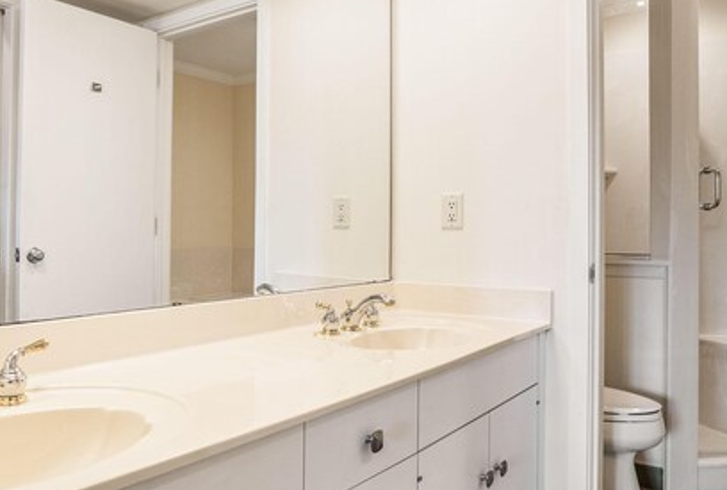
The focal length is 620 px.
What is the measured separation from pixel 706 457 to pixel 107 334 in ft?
7.98

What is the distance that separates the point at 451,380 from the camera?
1422mm

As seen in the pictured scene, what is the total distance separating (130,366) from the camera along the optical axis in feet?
4.09

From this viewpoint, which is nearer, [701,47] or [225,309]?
[225,309]

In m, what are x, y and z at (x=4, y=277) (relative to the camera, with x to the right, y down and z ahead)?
(-0.69, 0.06, 1.11)

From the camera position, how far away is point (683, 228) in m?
2.61

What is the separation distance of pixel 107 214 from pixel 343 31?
1.12 metres

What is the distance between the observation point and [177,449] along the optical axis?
2.46ft

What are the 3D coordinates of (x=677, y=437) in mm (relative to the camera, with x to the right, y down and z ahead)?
(1211, 754, 2586)

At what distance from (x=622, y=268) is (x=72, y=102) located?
2.26 metres

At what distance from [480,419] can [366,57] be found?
1250 mm

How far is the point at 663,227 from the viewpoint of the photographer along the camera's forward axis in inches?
104

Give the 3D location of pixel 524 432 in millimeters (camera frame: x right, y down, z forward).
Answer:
(443, 525, 1798)

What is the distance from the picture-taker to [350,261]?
209 cm

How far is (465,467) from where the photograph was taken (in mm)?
1480

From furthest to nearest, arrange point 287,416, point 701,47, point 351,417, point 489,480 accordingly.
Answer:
1. point 701,47
2. point 489,480
3. point 351,417
4. point 287,416

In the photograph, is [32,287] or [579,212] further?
[579,212]

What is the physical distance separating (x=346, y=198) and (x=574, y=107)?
2.39ft

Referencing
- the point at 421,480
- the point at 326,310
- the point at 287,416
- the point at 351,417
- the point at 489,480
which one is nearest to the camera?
the point at 287,416

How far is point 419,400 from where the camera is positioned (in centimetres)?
129

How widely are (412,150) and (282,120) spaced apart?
19.9 inches

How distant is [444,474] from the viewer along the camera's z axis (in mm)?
1389

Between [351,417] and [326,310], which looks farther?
[326,310]
